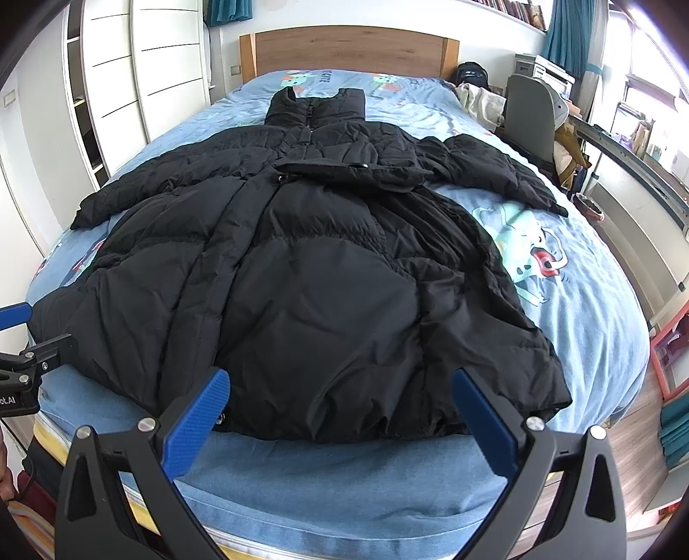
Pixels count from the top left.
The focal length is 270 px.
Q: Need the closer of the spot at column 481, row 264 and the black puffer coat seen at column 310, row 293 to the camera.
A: The nearer one is the black puffer coat seen at column 310, row 293.
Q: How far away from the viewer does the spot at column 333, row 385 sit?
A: Somewhere near 0.159 meters.
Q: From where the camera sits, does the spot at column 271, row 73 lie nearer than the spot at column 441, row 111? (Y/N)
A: N
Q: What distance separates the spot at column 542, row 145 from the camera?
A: Maybe 0.899 meters.
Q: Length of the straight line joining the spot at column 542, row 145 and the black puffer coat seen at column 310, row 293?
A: It's about 1.456 meters.
